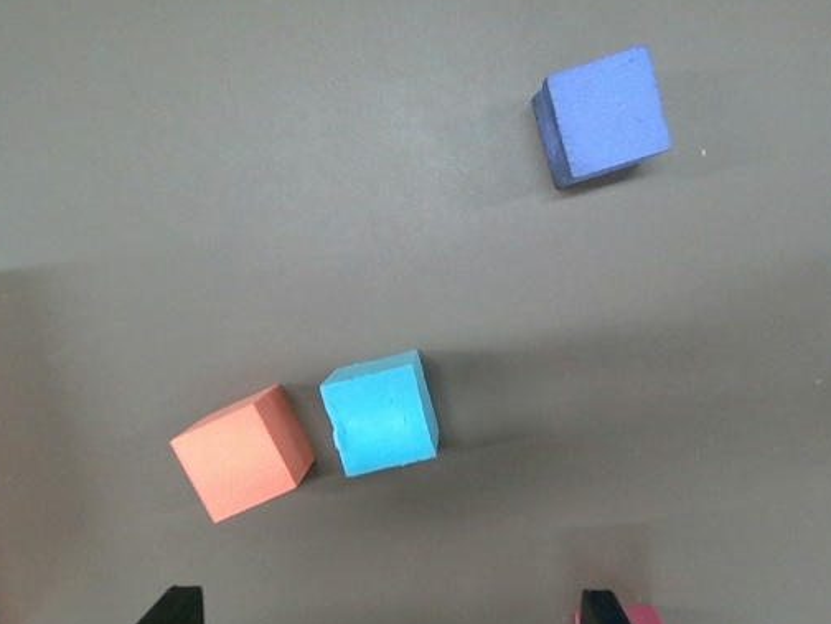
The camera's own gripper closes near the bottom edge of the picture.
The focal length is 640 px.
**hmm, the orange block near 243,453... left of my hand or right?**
left

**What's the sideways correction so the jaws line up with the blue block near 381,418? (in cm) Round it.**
left: 2

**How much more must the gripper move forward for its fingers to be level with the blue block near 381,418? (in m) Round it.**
0.23

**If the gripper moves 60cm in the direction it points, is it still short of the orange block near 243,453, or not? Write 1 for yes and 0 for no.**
0

